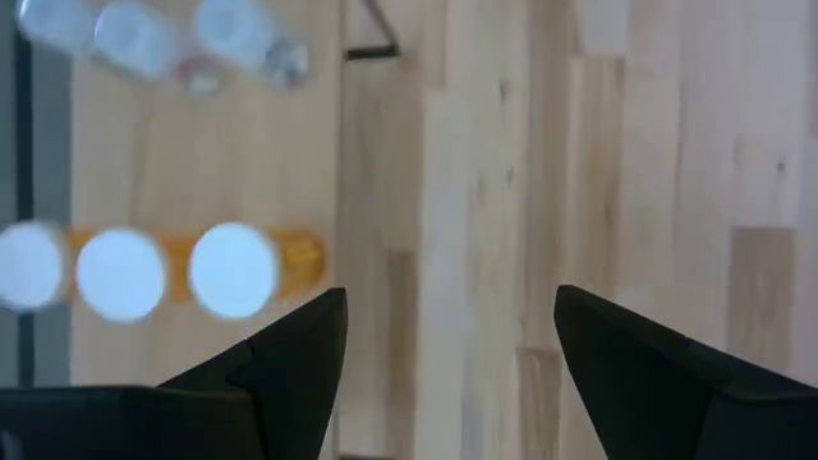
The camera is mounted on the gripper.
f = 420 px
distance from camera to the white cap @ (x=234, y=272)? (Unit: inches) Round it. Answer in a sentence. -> In camera coordinates, the white cap @ (x=234, y=272) has a depth of 7in.
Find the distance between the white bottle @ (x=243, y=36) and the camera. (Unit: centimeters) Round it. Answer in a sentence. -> In this image, the depth of the white bottle @ (x=243, y=36) is roughly 20cm.
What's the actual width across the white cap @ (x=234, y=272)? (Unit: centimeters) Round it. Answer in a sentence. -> To fit around the white cap @ (x=234, y=272), the fingers should spread 4cm.
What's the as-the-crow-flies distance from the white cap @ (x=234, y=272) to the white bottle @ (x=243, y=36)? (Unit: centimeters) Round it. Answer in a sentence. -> The estimated distance from the white bottle @ (x=243, y=36) to the white cap @ (x=234, y=272) is 12cm.
